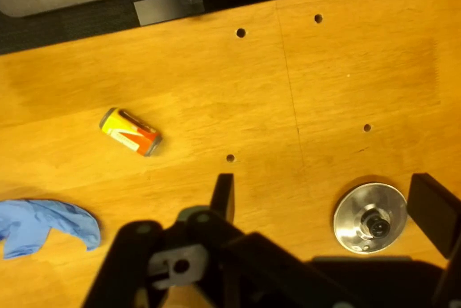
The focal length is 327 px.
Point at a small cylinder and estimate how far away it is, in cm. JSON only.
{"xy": [130, 131], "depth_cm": 31.9}
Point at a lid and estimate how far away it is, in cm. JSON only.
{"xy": [370, 218], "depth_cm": 39.7}
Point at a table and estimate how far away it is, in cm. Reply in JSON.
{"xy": [190, 84], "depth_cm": 34.2}
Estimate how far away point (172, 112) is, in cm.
34.7
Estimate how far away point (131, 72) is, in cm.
33.3
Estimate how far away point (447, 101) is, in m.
0.379
